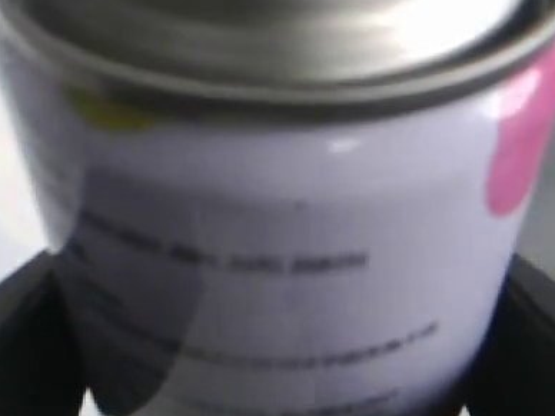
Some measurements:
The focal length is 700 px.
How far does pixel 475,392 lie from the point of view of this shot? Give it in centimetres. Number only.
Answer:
11.4
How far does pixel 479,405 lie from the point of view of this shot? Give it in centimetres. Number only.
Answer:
11.2
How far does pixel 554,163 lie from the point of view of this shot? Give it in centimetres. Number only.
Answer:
81.1
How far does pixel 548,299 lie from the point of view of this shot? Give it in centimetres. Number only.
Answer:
9.9
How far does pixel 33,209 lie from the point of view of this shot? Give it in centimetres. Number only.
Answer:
38.5
